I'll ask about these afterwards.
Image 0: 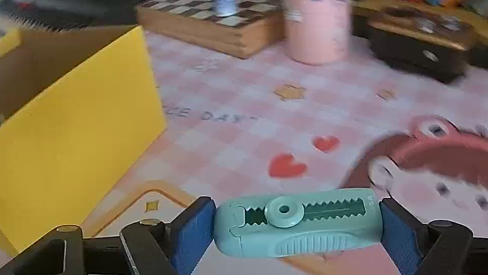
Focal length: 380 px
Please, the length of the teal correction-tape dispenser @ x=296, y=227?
From one end to the other, the teal correction-tape dispenser @ x=296, y=227 is roughly 2.3 inches.

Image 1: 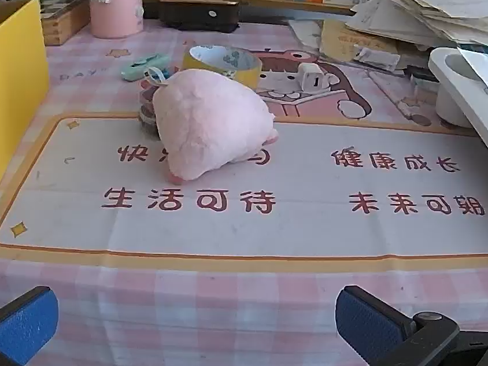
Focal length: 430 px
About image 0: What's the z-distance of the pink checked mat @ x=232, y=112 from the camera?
The distance from the camera to the pink checked mat @ x=232, y=112 is 16.0 inches.

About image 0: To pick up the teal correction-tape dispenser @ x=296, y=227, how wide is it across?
To grasp the teal correction-tape dispenser @ x=296, y=227, the gripper must open about 0.8 inches.

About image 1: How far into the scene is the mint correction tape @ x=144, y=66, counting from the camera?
The depth of the mint correction tape @ x=144, y=66 is 20.2 inches.

